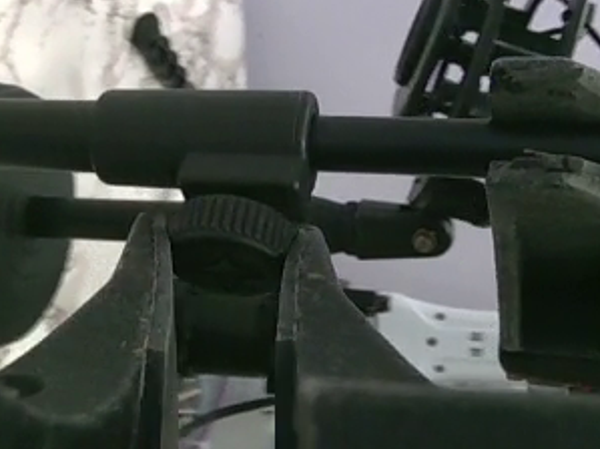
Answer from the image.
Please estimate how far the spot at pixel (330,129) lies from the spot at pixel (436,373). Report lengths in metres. 0.419 metres
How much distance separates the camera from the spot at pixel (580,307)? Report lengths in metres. 0.176 metres from the camera.
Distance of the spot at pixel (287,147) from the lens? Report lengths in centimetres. Looks like 13.3 centimetres.
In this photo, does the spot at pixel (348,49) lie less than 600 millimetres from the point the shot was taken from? no
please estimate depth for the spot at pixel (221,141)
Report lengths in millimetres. Looks like 134 millimetres.
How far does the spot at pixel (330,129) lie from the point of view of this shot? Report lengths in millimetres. Its depth is about 138 millimetres.
